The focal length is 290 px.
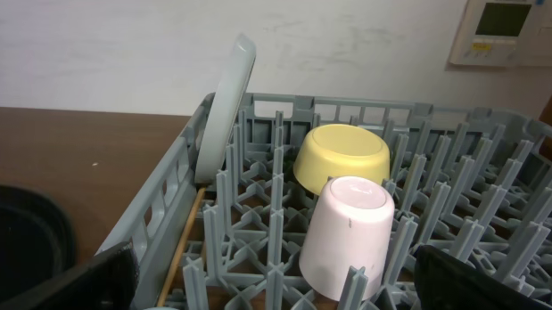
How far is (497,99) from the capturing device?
622mm

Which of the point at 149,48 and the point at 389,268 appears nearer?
the point at 389,268

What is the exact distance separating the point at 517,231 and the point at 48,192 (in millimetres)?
572

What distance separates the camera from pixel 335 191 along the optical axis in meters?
0.230

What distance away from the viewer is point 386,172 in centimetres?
32.7

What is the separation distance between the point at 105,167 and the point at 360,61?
19.65 inches

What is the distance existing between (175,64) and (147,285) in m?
0.468

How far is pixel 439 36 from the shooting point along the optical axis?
1.837 ft

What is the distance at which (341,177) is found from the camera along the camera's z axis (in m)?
0.247

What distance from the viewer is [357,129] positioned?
1.210 feet

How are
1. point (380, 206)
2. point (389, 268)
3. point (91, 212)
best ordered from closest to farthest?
point (380, 206) → point (389, 268) → point (91, 212)

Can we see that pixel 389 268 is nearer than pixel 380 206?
No

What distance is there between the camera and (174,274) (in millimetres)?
271

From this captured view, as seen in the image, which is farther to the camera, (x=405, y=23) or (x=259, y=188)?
(x=405, y=23)

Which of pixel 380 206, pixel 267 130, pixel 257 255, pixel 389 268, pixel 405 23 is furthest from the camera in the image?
pixel 405 23

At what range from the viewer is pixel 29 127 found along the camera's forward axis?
0.540 m

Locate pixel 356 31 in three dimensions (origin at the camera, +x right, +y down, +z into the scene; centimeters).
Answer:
(15.5, -23.9, 55.5)

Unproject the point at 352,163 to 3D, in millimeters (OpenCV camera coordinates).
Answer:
(81, 9, 305)

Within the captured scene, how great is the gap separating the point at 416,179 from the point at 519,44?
461mm

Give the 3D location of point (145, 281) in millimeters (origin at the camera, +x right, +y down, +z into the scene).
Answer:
(-102, 99, 225)

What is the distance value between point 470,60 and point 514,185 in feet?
0.930

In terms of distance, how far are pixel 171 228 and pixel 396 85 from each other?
0.530 metres

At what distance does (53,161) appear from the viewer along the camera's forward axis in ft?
1.450
